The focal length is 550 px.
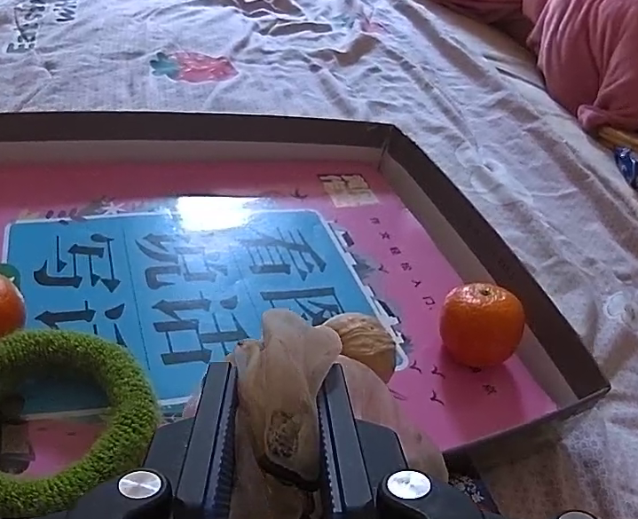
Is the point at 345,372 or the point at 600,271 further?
the point at 600,271

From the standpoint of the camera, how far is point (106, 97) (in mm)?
350

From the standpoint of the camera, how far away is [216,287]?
24.2 cm

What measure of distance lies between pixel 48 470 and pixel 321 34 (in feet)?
1.636

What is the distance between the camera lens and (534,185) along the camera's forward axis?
436 millimetres

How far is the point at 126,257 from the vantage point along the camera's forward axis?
240 millimetres

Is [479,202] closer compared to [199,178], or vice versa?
[199,178]

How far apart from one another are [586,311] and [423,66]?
352 mm

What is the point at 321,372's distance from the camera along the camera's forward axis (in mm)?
107

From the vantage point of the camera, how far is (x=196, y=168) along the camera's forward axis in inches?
12.17

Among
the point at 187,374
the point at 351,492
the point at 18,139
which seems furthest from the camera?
the point at 18,139

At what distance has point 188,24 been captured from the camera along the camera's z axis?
1.544ft

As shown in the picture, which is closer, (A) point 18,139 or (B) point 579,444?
(B) point 579,444

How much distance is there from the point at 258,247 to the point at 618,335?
22.4 centimetres

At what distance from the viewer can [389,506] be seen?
7.6 cm

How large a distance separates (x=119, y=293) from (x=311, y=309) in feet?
0.279

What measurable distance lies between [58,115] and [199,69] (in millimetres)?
170

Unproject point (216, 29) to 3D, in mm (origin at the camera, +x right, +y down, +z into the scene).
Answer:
(-95, -217, 479)

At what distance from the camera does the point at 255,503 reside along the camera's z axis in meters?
0.101

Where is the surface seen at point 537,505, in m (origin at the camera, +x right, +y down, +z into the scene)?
(0.091, 0.102, 0.198)

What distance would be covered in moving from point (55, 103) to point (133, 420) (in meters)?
0.261

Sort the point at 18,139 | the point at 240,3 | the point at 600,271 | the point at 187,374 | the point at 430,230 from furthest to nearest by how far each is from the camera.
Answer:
the point at 240,3 → the point at 600,271 → the point at 430,230 → the point at 18,139 → the point at 187,374

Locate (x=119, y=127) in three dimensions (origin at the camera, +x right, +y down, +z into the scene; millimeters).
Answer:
(-112, -74, 288)
